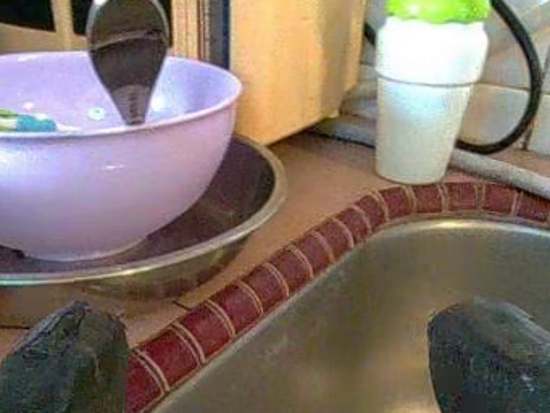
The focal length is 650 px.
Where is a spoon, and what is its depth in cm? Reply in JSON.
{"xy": [126, 45], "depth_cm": 24.6}
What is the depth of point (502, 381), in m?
0.077
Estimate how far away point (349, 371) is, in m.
0.338
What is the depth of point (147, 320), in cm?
23.3
